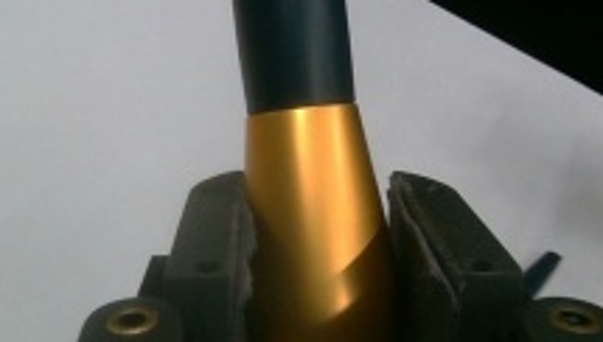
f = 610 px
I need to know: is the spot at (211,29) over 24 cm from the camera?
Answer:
Yes
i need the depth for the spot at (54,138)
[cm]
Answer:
~28.6 cm
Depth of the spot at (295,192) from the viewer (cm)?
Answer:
~7.8 cm
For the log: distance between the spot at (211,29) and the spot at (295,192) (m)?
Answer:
~0.340 m
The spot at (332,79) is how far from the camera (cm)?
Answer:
~8.0 cm
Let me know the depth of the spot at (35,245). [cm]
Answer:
~24.1 cm
